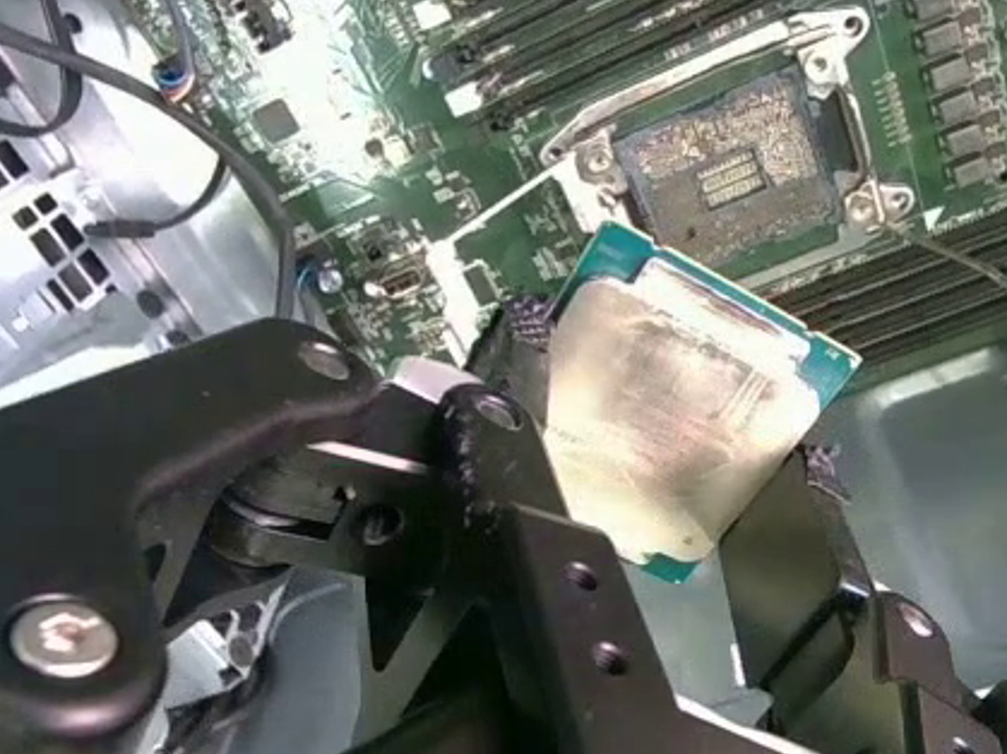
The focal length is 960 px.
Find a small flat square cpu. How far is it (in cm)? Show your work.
Position in the image: (683, 431)
Endpoints: (549, 345), (772, 473)
Span in pixels = sqrt((772 - 549)^2 + (473 - 345)^2) = 257 px
Actual span ≈ 4.1 cm
Distance = focal length * actual span / span in pixels = 960 * 4.1 / 257 = 15.3 cm
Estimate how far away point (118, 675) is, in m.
0.060
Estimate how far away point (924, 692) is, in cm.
10.1
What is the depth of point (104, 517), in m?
0.070
